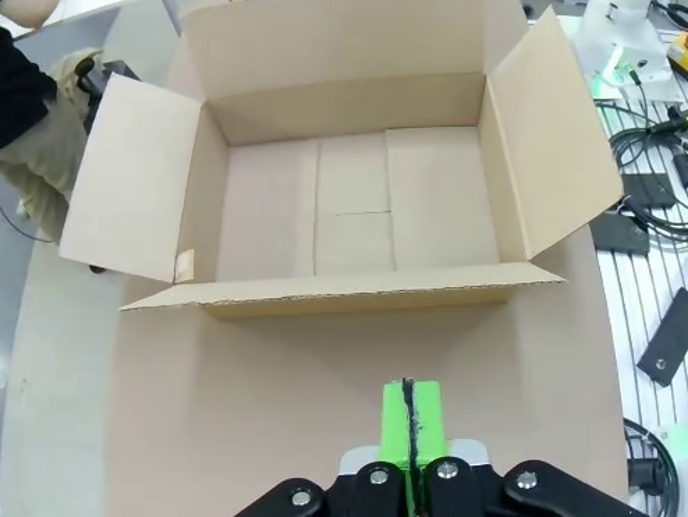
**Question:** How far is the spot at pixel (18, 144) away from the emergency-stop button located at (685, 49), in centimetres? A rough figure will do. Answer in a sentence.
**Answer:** The spot at pixel (18, 144) and the emergency-stop button located at (685, 49) sit about 147 cm from each other.

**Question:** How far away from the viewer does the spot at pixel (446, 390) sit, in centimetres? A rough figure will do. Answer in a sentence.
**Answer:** The spot at pixel (446, 390) appears at a camera distance of 52 cm.

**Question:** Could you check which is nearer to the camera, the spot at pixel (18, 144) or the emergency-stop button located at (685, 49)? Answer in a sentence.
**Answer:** For the spot at pixel (18, 144) versus the emergency-stop button located at (685, 49), closer to the camera is the emergency-stop button located at (685, 49).

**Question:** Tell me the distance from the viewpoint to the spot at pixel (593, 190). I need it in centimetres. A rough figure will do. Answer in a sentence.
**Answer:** Relative to the camera, the spot at pixel (593, 190) sits at a depth of 39 cm.

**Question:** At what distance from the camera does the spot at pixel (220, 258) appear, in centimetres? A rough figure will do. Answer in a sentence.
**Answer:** The estimated depth of the spot at pixel (220, 258) from the camera is 62 cm.

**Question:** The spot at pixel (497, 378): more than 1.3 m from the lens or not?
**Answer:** No.

